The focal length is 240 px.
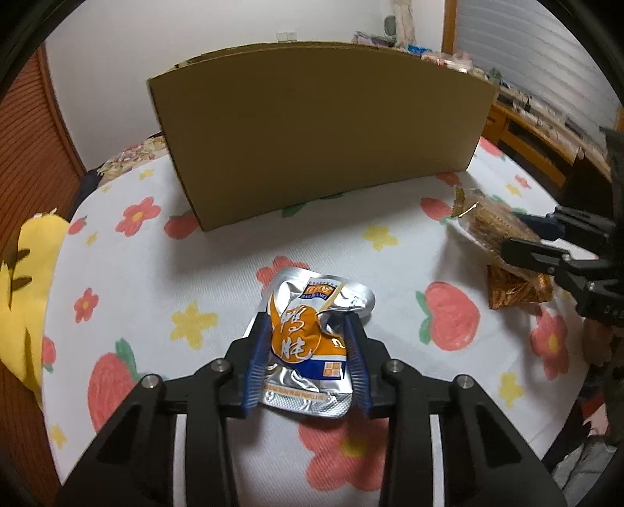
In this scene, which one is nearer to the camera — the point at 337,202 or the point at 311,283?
the point at 311,283

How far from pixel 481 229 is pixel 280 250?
13.7cm

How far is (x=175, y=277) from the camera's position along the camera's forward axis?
150 mm

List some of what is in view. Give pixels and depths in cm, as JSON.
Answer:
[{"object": "cardboard box", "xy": [312, 148], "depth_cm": 15.3}, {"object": "flowery tablecloth", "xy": [203, 273], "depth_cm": 15.3}]

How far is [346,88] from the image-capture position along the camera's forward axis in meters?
0.122

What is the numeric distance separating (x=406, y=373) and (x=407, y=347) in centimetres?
5.7

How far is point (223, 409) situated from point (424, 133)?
0.764 feet

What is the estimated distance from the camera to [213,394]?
0.061m

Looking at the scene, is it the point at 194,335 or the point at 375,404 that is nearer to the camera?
the point at 375,404

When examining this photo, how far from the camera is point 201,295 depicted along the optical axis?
0.142m

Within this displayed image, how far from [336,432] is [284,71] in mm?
190

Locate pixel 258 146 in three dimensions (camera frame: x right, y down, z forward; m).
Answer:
(-0.032, -0.071, 0.137)

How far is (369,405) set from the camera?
0.208 feet

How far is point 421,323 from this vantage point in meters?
0.130

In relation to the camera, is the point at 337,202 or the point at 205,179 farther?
the point at 337,202

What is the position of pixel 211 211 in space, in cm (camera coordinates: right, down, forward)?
(-7.2, -3.4, 16.3)

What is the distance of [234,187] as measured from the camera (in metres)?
0.155

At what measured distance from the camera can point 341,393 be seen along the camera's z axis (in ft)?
0.308
